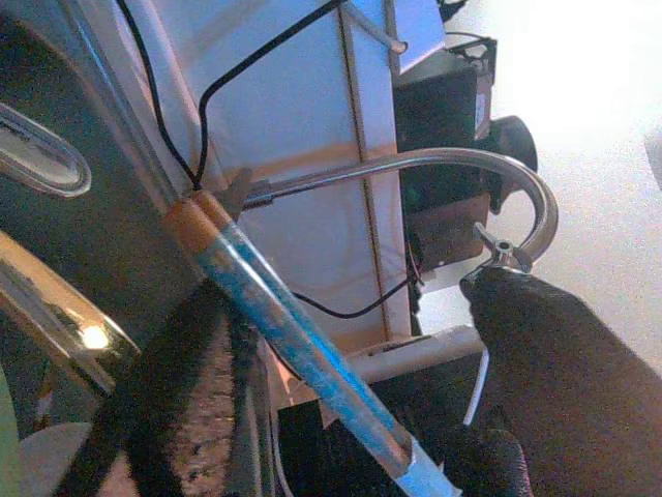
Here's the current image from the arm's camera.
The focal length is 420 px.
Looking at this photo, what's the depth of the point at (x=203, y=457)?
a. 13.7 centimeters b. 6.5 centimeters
b. 6.5 centimeters

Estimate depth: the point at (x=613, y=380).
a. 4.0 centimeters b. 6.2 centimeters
b. 6.2 centimeters

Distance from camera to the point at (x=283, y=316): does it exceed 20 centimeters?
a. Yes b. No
b. No

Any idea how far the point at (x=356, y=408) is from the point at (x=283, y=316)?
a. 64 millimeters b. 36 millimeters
b. 36 millimeters

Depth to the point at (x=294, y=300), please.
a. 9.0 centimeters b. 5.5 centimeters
a. 9.0 centimeters

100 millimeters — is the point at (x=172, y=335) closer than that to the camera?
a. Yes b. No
a. Yes

